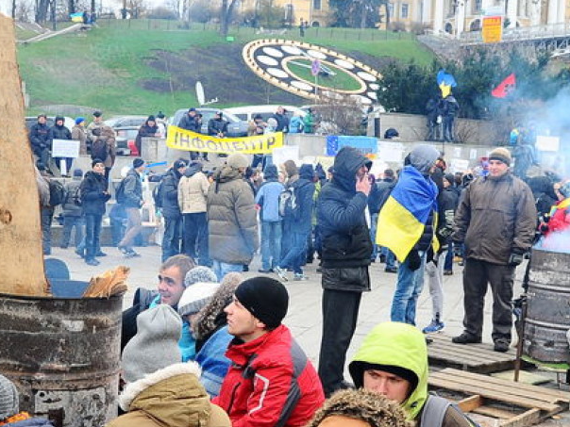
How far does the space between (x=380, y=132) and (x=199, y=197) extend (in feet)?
59.2

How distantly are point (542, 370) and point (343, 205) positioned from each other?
2.81m

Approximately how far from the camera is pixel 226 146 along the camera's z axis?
19.2 metres

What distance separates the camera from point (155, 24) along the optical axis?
68661 mm

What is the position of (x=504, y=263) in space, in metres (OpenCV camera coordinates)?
(2.07, 0.47, 8.74)

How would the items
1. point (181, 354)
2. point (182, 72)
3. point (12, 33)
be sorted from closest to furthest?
point (12, 33) < point (181, 354) < point (182, 72)

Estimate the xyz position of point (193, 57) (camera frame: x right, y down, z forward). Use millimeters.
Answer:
(-5905, -10093, 60113)

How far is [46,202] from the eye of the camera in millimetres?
4350

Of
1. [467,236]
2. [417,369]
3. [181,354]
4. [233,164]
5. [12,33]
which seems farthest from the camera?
[233,164]

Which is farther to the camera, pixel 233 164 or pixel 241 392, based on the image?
pixel 233 164

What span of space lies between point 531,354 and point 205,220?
7824mm

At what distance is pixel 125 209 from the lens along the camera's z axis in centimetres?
1740

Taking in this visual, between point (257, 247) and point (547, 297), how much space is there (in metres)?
5.92

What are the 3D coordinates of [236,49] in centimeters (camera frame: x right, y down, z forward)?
(-325, -1098, 6206)

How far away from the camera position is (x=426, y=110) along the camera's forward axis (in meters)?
32.8

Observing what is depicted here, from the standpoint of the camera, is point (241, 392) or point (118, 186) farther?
point (118, 186)

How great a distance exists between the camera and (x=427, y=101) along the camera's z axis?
32.3 m

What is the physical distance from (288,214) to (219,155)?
1272 centimetres

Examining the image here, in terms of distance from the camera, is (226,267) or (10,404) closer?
(10,404)

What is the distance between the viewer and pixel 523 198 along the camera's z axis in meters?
8.78

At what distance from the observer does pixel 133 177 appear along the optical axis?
668 inches

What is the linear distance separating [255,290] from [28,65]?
50.2 meters

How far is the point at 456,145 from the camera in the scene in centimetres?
3083
